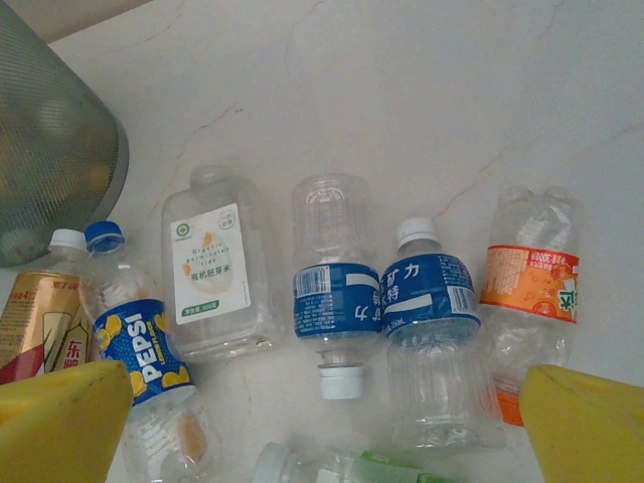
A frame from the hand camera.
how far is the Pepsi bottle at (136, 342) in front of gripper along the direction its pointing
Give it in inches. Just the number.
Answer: 6
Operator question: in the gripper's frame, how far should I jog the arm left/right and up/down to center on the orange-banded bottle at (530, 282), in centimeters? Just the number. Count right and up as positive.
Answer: (+13, -6)
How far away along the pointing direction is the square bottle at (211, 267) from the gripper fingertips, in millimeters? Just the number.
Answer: 193
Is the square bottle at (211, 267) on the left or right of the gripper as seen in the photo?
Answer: left
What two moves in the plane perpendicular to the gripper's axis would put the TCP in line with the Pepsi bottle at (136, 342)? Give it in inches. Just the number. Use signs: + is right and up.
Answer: (-5, -5)
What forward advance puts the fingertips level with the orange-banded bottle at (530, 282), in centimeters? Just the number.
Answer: 14
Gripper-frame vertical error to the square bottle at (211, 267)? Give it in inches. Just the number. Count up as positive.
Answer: -3
